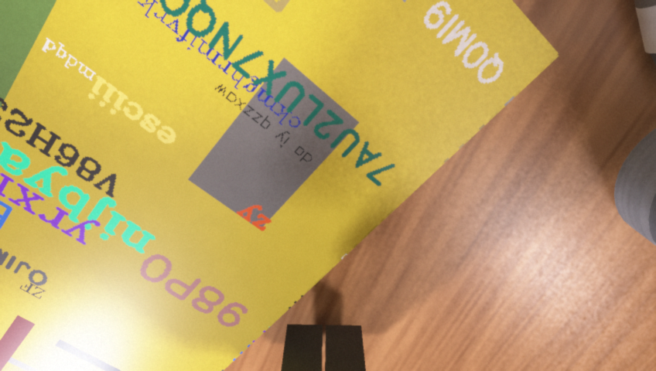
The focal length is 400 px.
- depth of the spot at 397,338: 15.1cm
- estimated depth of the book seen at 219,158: 10.4cm
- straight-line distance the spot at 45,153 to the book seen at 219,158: 4.5cm
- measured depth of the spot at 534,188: 12.4cm
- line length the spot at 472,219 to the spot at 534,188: 2.1cm
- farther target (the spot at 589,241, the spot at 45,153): the spot at 589,241
